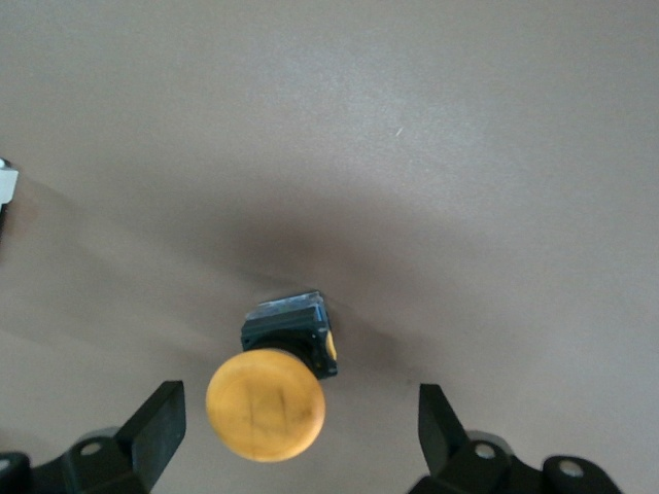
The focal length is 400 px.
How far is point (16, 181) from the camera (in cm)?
19.2
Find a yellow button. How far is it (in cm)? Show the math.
Pixel: (264, 396)
Edge pixels: (224, 364), (307, 447)
Apparent span = √((307 − 224)² + (447 − 364)²) = 117 px
Physical span ≈ 3.8 cm
Distance from the camera = focal length × physical span ÷ apparent span = 400 × 3.8 ÷ 117 = 13.0 cm
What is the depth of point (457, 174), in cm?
18.6
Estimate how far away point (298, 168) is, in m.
0.187
